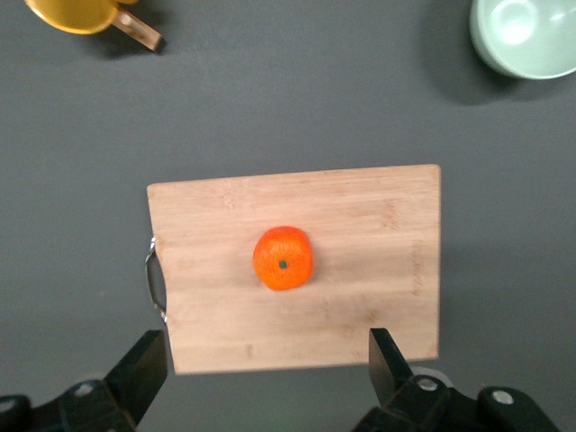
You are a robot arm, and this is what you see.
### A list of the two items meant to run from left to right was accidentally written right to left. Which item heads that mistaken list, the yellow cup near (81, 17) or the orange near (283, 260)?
the orange

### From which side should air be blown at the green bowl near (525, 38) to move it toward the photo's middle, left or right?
right

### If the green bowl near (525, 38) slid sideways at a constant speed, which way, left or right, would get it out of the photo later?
left

